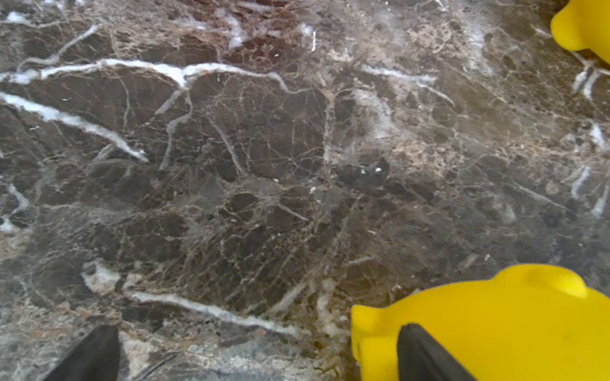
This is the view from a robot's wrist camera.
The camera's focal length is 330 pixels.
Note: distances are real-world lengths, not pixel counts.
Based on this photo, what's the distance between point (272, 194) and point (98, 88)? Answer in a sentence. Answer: As the crow flies, point (272, 194) to point (98, 88) is 105 mm.
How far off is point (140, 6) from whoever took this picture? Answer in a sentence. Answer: Seen from the camera, point (140, 6) lies at a depth of 168 mm.
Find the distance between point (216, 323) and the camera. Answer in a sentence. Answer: Point (216, 323) sits 159 mm from the camera.
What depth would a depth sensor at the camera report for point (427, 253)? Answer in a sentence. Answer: The depth of point (427, 253) is 196 mm.
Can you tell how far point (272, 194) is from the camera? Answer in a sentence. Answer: From the lens, point (272, 194) is about 176 mm away.
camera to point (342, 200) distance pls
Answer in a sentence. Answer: The depth of point (342, 200) is 186 mm.
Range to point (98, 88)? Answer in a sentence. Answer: The depth of point (98, 88) is 156 mm.
